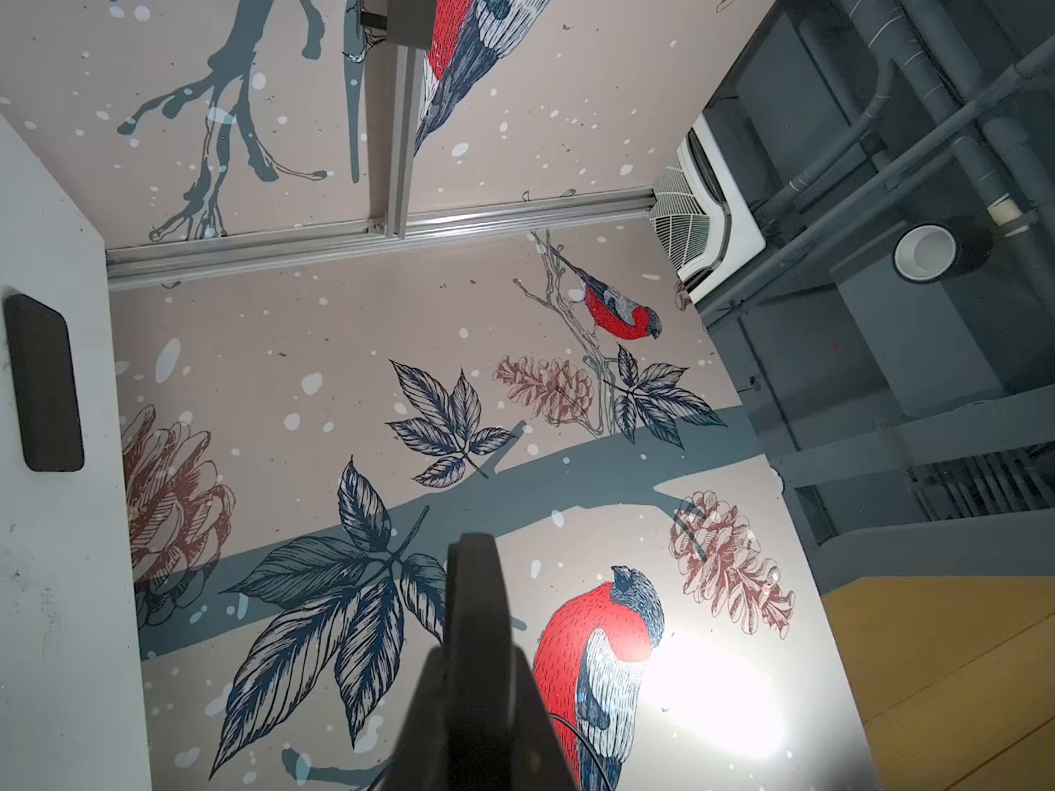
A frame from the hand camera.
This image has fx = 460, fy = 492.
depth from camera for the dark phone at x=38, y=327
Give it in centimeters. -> 43.0
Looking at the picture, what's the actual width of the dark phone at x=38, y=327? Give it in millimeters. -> 56
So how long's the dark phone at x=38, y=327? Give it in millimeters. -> 151
